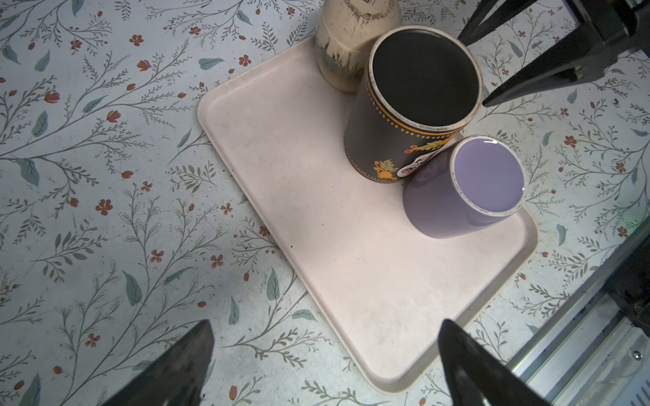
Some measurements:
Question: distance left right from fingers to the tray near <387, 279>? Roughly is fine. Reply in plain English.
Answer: I need to move sideways to line up with the tray near <387, 279>, and the move is 3 in to the right.

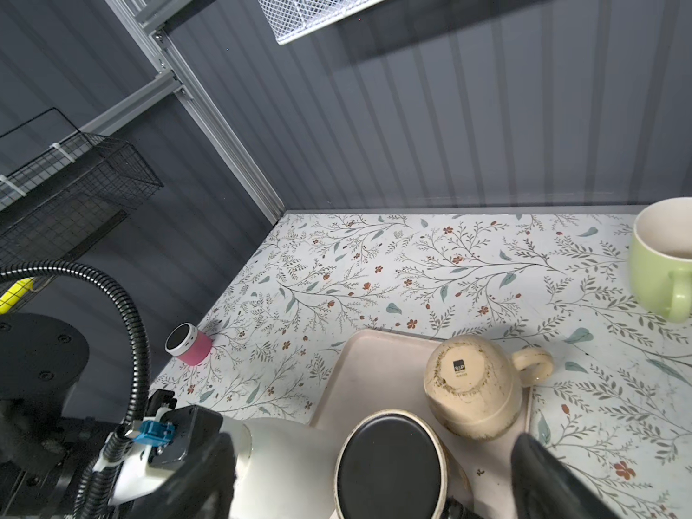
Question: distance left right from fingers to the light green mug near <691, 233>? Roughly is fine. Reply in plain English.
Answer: I need to move sideways to line up with the light green mug near <691, 233>, and the move is 13 in to the right.

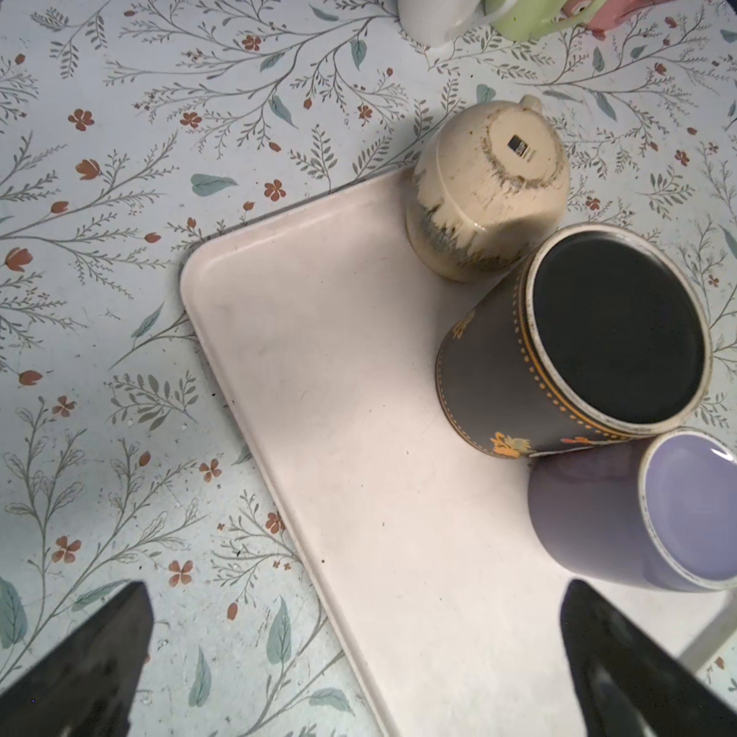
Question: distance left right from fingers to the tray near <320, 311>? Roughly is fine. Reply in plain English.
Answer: I need to move sideways to line up with the tray near <320, 311>, and the move is 1 in to the left.

